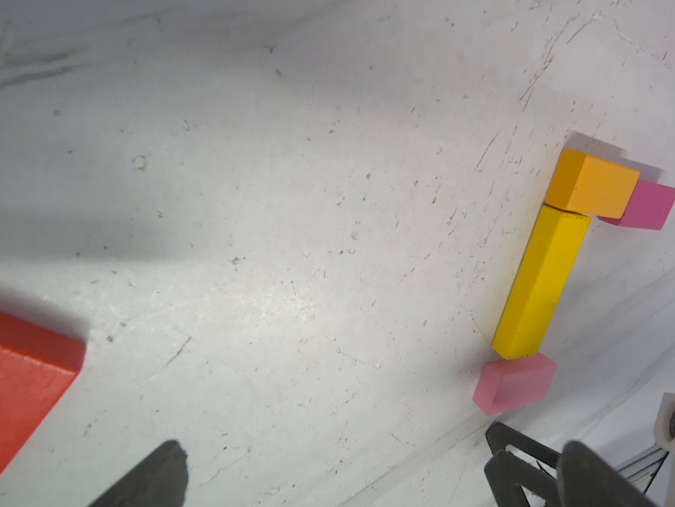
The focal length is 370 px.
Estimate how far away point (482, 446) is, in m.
0.289
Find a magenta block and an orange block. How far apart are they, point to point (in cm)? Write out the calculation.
Magenta block: pixel (650, 205), depth ≈ 24.8 cm
Orange block: pixel (590, 184), depth ≈ 20.6 cm
Gap in the image plane ≈ 6.5 cm
Depth gap = 24.8 - 20.6 = 4.2 cm
Distance = √(gap in the image plane² + depth gap²) = √(6.5² + 4.2²) = 7.7 cm
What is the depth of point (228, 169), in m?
0.128
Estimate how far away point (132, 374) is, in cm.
13.8
